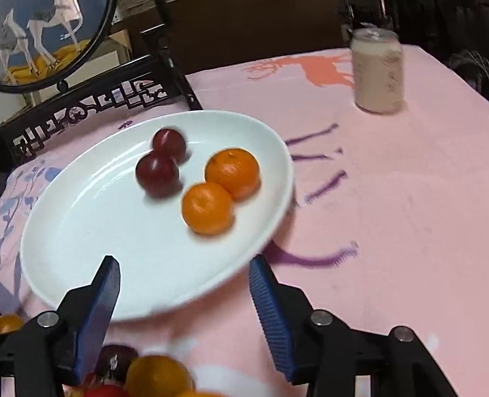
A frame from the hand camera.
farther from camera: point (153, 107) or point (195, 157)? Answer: Point (153, 107)
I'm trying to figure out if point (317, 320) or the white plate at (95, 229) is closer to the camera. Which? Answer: Point (317, 320)
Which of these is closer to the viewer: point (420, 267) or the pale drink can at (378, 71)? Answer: Point (420, 267)
